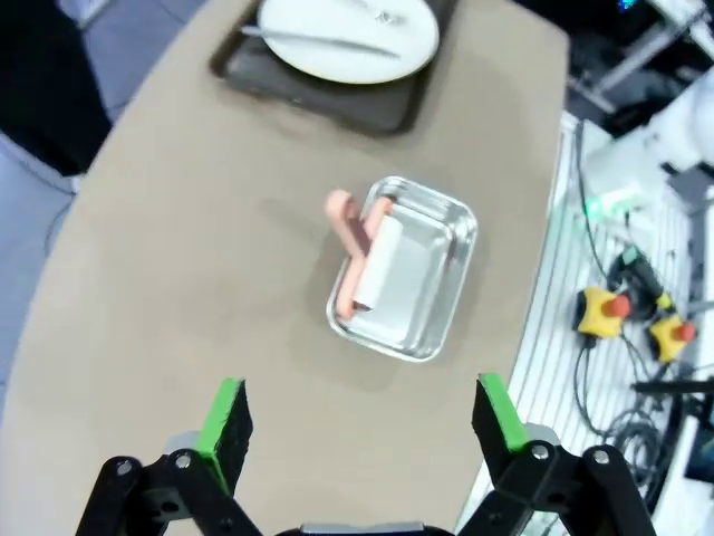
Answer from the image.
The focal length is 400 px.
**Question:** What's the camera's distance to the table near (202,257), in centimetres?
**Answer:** ~43.9 cm

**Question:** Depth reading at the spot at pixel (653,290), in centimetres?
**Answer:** ~66.3 cm

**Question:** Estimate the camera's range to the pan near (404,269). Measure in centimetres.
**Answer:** ~47.4 cm

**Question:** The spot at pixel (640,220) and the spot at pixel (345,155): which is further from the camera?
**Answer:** the spot at pixel (640,220)

